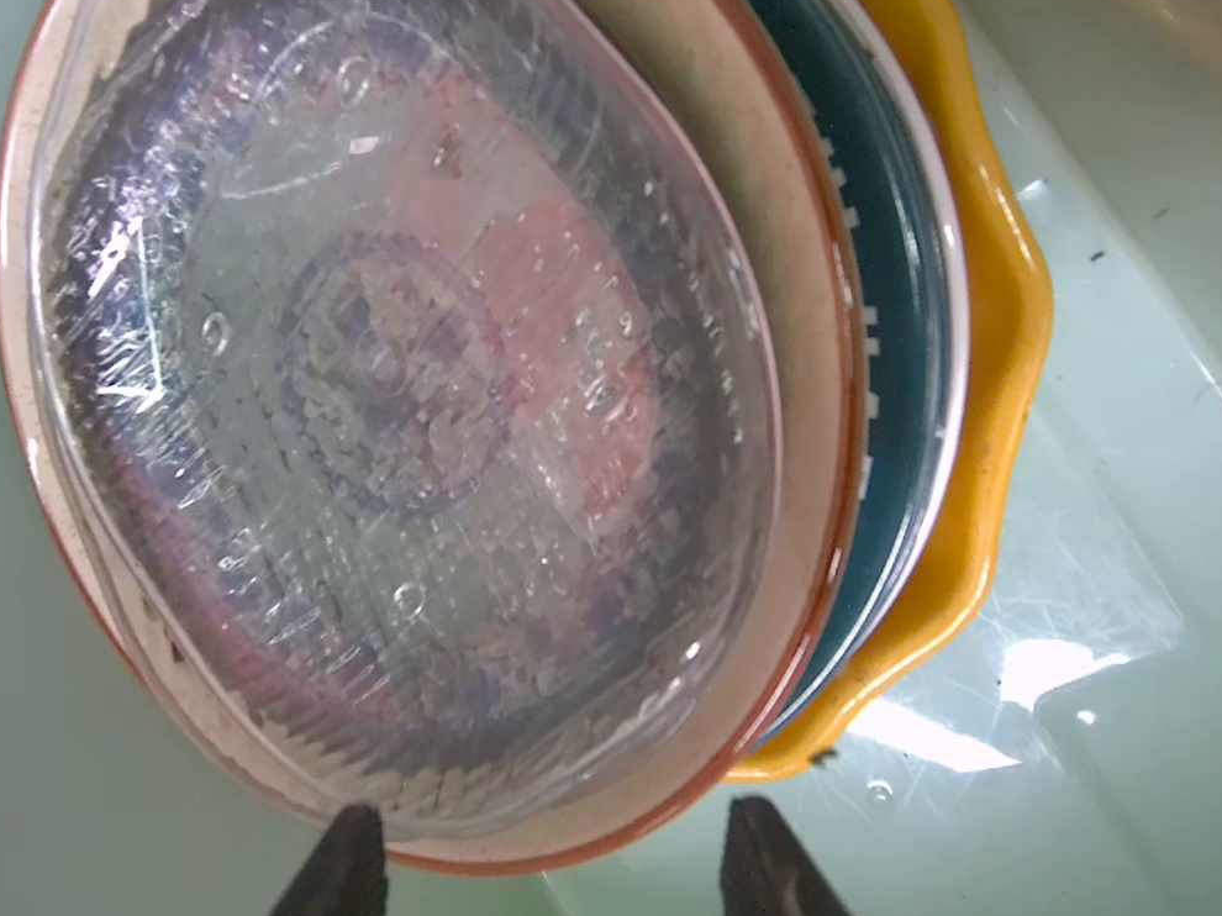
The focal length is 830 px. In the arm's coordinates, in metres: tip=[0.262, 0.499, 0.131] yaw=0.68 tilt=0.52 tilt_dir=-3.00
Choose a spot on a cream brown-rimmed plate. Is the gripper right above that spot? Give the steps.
Cream brown-rimmed plate: pixel (789, 436)
Where the gripper would land: (681, 621)
Error right in the image ≈ 0.017 m
Error up in the image ≈ 0.034 m
Image right, in the arm's axes = (cos(yaw), sin(yaw)) = (cos(0.68), sin(0.68)) = (0.778, 0.629)
Image up, in the arm's axes = (-sin(yaw), cos(yaw)) = (-0.629, 0.778)
Move = error right × image right + error up × image up = 0.017 × (0.778, 0.629) + 0.034 × (-0.629, 0.778) = (-0.008, 0.037) m
Goal = tip + move = (0.262, 0.499) + (-0.008, 0.037) = (0.254, 0.536) m
Length of the move = √((-0.008)² + 0.037²) = 0.038 m
Lined up (within 0.02 m)? 0.038 ≥ 0.02, so no
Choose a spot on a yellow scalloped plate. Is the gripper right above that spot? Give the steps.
Yellow scalloped plate: pixel (1009, 384)
Where the gripper would land: (681, 621)
Error right in the image ≈ 0.047 m
Error up in the image ≈ 0.038 m
Image right, in the arm's axes = (cos(yaw), sin(yaw)) = (cos(0.68), sin(0.68)) = (0.778, 0.629)
Image up, in the arm's axes = (-sin(yaw), cos(yaw)) = (-0.629, 0.778)
Move = error right × image right + error up × image up = 0.047 × (0.778, 0.629) + 0.038 × (-0.629, 0.778) = (0.013, 0.059) m
Goal = tip + move = (0.262, 0.499) + (0.013, 0.059) = (0.275, 0.558) m
Length of the move = √(0.013² + 0.059²) = 0.060 m
Lined up (within 0.02 m)? 0.060 ≥ 0.02, so no
